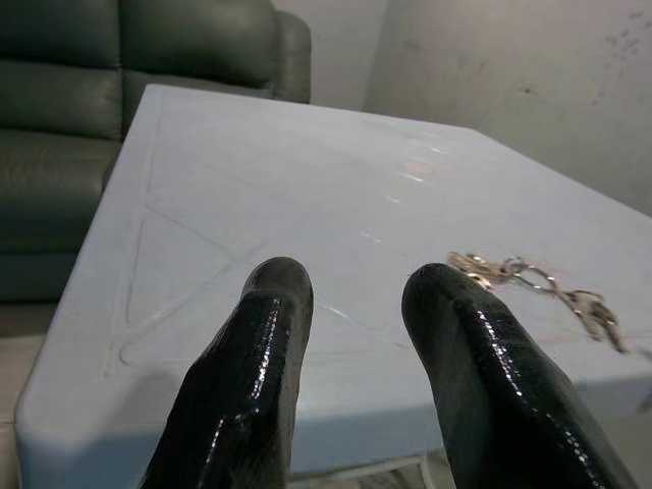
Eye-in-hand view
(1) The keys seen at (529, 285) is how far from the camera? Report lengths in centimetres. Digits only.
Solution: 34.7
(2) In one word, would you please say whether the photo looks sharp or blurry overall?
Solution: Blurry
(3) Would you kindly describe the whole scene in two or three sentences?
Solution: A white table with a faint raised line pattern fills most of the view, and a set of metal keys lies on its right side. Two shiny black gripper fingers reach in from the bottom edge. Behind the table are a dark green padded sofa on the left and a pale, marked wall on the right.
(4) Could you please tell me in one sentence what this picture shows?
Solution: The picture shows two glossy black gripper fingers in front of a white table with a bunch of keys on it, with a dark green sofa behind.
